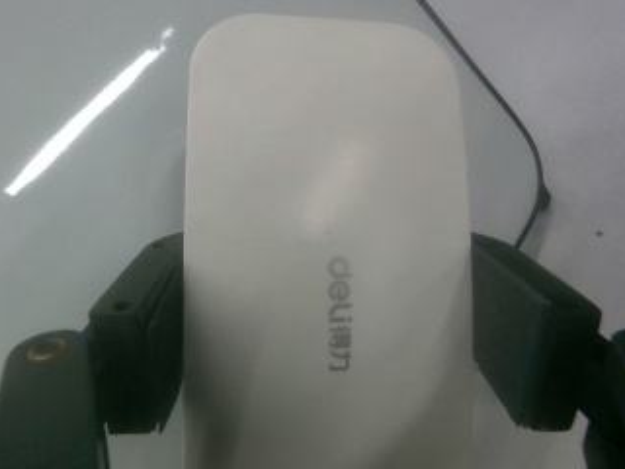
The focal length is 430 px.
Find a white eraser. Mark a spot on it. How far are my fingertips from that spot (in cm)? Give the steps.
Where the fingertips would meet: at (319, 262), depth ≈ 11.4 cm
White eraser: at (329, 243), depth ≈ 8.6 cm
Forward = object depth - fingertip depth = 8.6 - 11.4 = -2.8 cm
Right of the fingertips ≈ 0.0 cm
Down from the fingertips ≈ -0.6 cm
Total distance = sqrt(forward^2 + right^2 + down^2) = sqrt((-2.8)^2 + 0.0^2 + (-0.6)^2) = 2.9 cm
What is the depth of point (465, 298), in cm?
8.8
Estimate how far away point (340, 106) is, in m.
0.090
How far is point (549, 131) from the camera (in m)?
0.248
